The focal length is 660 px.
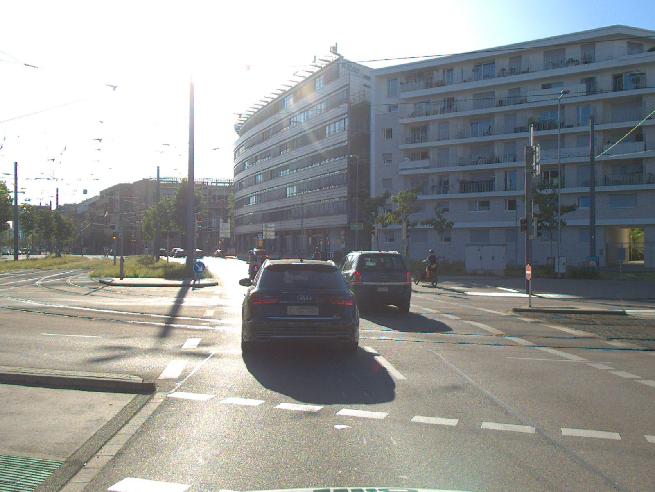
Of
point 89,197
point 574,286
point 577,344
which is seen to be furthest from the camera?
point 89,197

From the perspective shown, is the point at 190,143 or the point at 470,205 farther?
the point at 470,205

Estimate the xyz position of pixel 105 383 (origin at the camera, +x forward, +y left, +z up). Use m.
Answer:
(7.52, 2.53, -1.49)

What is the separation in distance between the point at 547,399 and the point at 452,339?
5650 millimetres

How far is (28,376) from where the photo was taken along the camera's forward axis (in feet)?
26.3

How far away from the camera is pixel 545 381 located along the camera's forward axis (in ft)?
27.0

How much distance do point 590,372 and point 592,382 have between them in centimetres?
82

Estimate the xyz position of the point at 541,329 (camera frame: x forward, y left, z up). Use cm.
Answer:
(1445, -469, -173)

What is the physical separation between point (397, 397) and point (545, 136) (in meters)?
62.4

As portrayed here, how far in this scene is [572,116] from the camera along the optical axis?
2513 inches

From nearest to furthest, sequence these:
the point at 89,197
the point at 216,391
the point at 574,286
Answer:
the point at 216,391 < the point at 574,286 < the point at 89,197

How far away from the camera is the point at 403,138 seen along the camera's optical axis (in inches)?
2943

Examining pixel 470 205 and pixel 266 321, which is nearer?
pixel 266 321

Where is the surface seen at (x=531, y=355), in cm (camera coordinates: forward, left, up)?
(1061, -328, -167)

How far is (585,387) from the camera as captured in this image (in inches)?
318

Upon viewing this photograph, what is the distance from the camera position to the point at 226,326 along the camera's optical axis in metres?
15.2

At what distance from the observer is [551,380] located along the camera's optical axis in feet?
27.8

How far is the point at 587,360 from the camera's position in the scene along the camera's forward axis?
33.7ft

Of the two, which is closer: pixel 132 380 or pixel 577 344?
pixel 132 380

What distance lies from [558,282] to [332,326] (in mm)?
29340

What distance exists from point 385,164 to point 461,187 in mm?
10364

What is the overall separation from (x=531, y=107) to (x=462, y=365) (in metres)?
60.8

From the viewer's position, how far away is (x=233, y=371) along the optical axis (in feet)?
29.2
